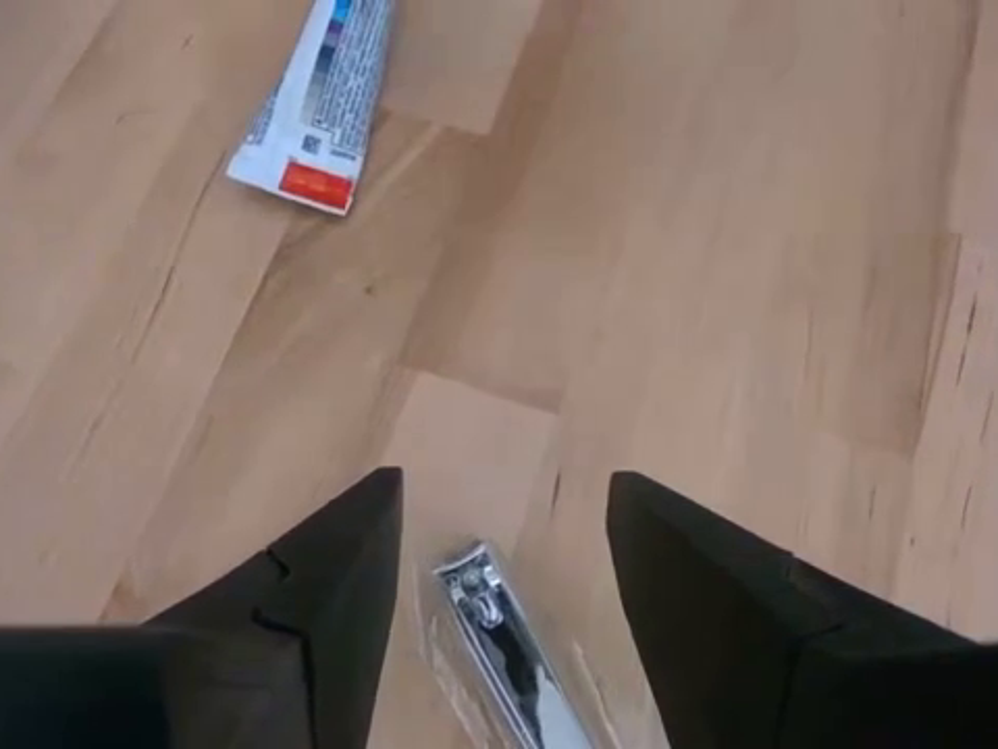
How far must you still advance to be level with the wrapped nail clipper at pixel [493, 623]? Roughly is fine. 29 mm
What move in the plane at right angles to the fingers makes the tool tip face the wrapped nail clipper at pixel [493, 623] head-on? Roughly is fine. left: 2 mm, down: 51 mm
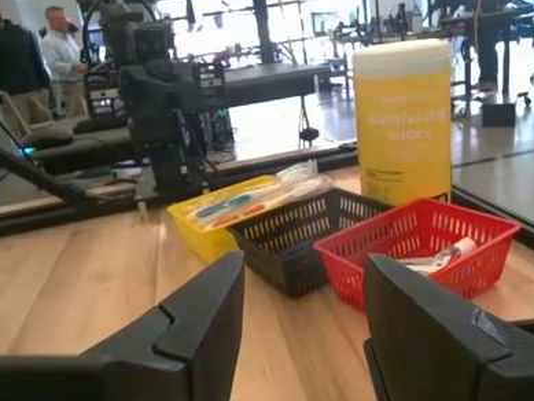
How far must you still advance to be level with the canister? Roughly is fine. 380 mm
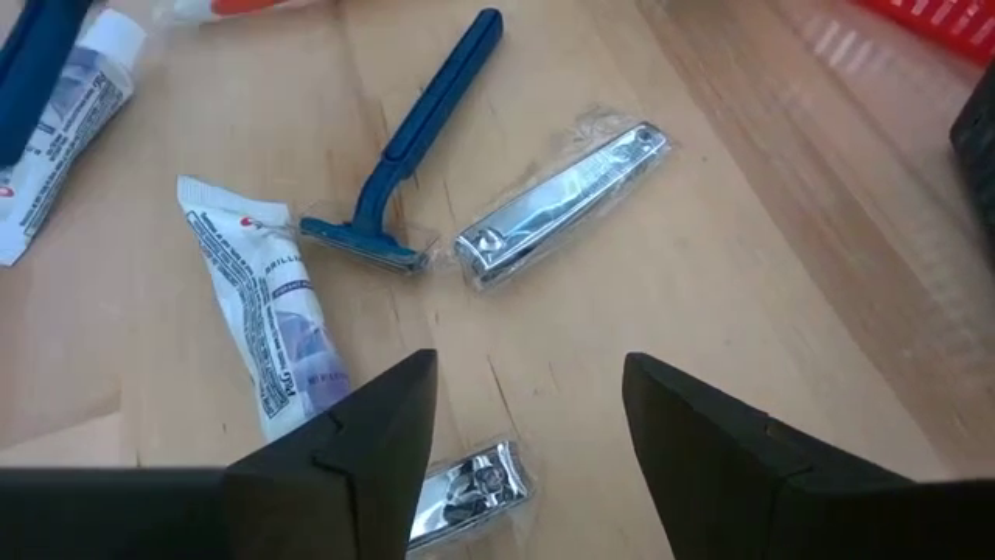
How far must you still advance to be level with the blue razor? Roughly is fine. 67 mm
